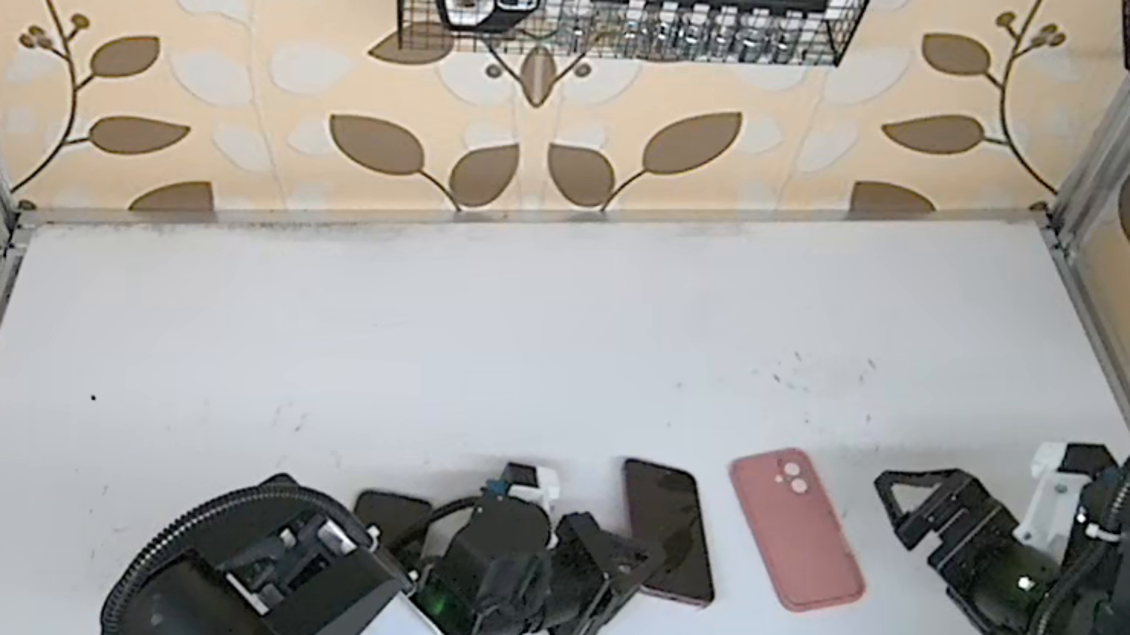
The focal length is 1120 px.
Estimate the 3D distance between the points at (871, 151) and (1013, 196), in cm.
18.9
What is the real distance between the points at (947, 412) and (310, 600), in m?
0.736
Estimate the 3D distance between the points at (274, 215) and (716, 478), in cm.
56.2
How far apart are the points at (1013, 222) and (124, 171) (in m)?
0.969
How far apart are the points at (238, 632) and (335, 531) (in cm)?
8.9
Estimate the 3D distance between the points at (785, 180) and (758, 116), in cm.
9.5
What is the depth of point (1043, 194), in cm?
124.7
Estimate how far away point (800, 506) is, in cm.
100.6
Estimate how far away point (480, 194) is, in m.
1.246
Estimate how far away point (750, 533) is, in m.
0.987
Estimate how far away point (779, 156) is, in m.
1.199
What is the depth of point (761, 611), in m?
0.934
